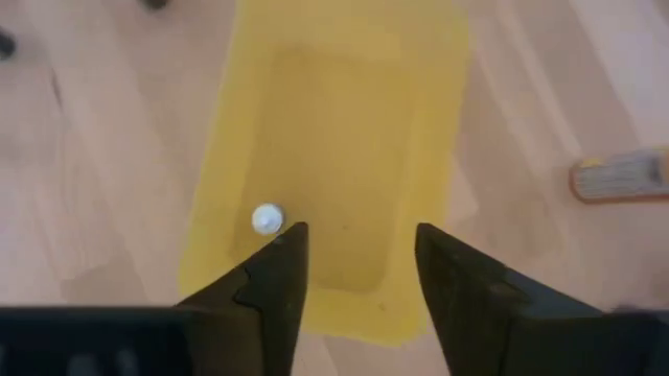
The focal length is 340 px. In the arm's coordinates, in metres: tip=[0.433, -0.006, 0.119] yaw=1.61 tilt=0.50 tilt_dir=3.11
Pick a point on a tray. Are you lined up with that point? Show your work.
Tray: pixel (345, 136)
Spot straight below the gripper: (344, 241)
Error right in the image ~ 0.000 m
Error up in the image ~ 0.073 m
Image right, in the arm's axes = (cos(yaw), sin(yaw)) = (cos(1.61), sin(1.61)) = (-0.039, 0.999)
Image up, in the arm's axes = (-sin(yaw), cos(yaw)) = (-0.999, -0.039)
Move = error right * image right + error up * image up = 0.000 * (-0.039, 0.999) + 0.073 * (-0.999, -0.039) = (-0.073, -0.003) m
New position = tip + move = (0.433, -0.006) + (-0.073, -0.003) = (0.360, -0.009) m
Length of the move = sqrt((-0.073)**2 + (-0.003)**2) = 0.073 m
Lined up (within 0.02 m)? 0.073 >= 0.02, so no
